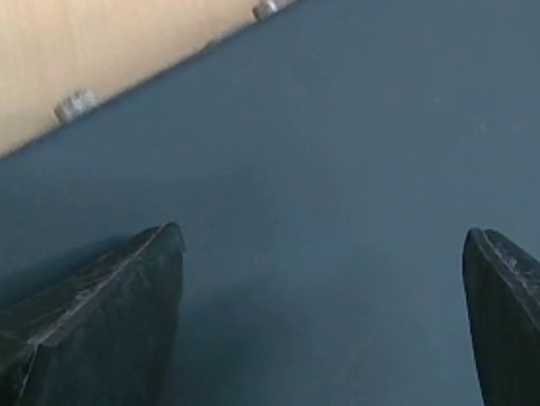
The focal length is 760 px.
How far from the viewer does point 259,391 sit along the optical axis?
6.26 inches

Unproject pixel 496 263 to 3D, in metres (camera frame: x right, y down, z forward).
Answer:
(0.036, 0.010, 0.118)

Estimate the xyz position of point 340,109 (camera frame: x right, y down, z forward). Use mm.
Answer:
(18, -23, 189)

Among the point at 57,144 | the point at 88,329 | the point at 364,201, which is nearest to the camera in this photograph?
the point at 88,329

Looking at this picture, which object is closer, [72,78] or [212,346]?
[212,346]

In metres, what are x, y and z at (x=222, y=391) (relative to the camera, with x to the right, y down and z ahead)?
(-0.009, 0.037, 0.155)

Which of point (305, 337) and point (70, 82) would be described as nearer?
point (305, 337)

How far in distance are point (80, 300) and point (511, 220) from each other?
0.466 feet

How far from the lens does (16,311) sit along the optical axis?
0.348 feet

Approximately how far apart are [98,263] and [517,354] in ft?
0.220

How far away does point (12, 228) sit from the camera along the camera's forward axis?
14.1cm

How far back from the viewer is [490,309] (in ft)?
0.406

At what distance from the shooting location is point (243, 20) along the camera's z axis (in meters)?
0.237

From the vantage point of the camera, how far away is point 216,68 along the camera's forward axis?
17.2cm

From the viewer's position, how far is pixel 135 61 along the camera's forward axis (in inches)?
8.41

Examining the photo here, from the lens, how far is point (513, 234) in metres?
0.213

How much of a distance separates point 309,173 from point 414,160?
0.115ft

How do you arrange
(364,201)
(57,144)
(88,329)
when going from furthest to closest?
1. (364,201)
2. (57,144)
3. (88,329)

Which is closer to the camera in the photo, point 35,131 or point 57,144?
point 57,144

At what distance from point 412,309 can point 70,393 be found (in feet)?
0.347

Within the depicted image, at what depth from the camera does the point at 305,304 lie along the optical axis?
0.170m

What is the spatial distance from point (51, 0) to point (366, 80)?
0.281 feet

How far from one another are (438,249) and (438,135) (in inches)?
1.28
